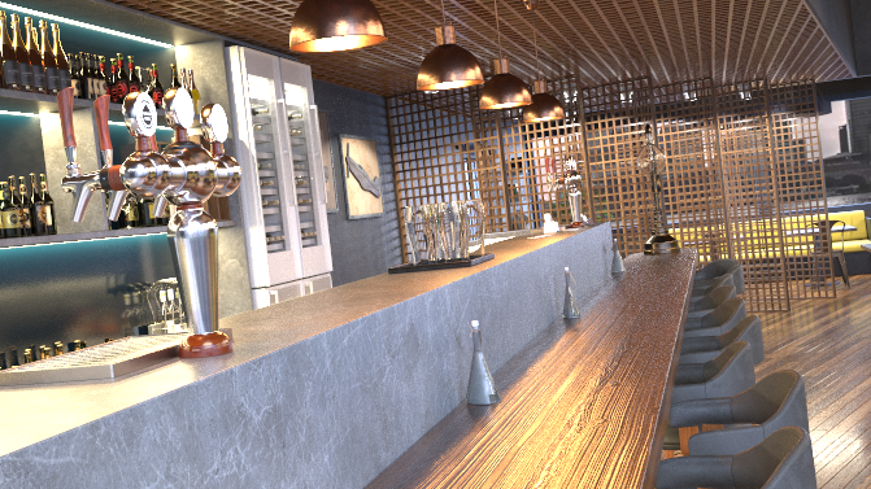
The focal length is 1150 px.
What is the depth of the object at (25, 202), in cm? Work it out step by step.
Edges: (23, 176), (27, 236)
Physical size ≈ 25.0 cm
Size in pixels = √((27 − 23)² + (236 − 176)²) = 60 px
Depth = focal length × physical size / size in pixels = 1150 × 25.0 / 60 = 479.2 cm
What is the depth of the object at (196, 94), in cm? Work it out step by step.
Edges: (189, 69), (199, 112)
Physical size ≈ 25.0 cm
Size in pixels = √((199 − 189)² + (112 − 69)²) = 44 px
Depth = focal length × physical size / size in pixels = 1150 × 25.0 / 44 = 653.4 cm
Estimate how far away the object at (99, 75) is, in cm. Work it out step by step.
Edges: (98, 54), (102, 95)
Physical size ≈ 18.7 cm
Size in pixels = √((102 − 98)² + (95 − 54)²) = 41 px
Depth = focal length × physical size / size in pixels = 1150 × 18.7 / 41 = 524.5 cm
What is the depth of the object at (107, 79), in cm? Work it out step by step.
Edges: (102, 56), (110, 96)
Physical size ≈ 19.5 cm
Size in pixels = √((110 − 102)² + (96 − 56)²) = 41 px
Depth = focal length × physical size / size in pixels = 1150 × 19.5 / 41 = 547.0 cm
